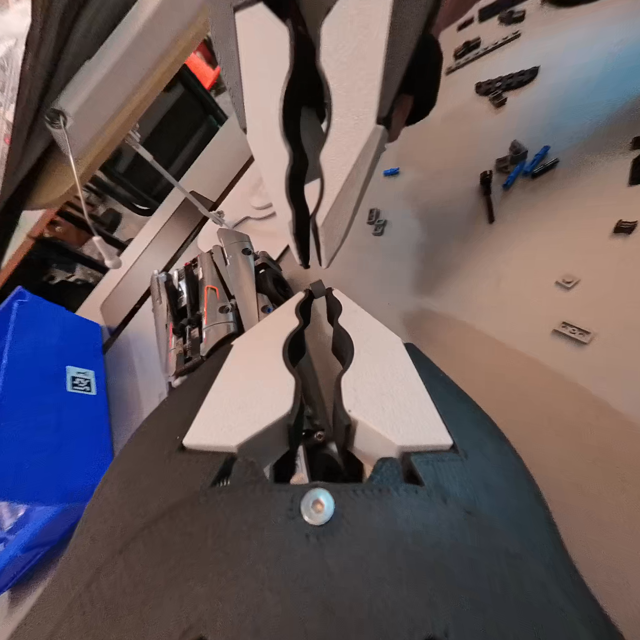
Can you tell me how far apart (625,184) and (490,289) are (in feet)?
0.331

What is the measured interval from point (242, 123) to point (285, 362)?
0.367 feet

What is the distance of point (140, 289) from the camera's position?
41.4cm

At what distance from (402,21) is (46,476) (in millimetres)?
382

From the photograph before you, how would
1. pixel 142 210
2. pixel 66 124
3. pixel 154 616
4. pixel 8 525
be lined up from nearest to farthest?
pixel 154 616 < pixel 66 124 < pixel 8 525 < pixel 142 210

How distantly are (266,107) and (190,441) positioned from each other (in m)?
0.131

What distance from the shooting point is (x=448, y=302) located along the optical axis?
193 mm

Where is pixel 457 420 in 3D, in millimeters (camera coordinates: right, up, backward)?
(35, -26, -69)

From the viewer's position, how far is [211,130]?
1.116 meters

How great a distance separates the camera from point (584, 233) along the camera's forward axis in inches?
6.69

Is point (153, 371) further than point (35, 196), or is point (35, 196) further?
point (153, 371)

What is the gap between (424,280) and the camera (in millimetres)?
208

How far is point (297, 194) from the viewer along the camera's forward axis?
5.16 inches

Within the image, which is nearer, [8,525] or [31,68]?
[31,68]

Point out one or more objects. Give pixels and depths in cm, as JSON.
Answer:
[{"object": "table", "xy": [526, 166], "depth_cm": 20.3}]

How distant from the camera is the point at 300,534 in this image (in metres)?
0.046

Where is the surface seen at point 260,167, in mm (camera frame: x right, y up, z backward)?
(-28, 72, -127)

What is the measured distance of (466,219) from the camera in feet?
0.690
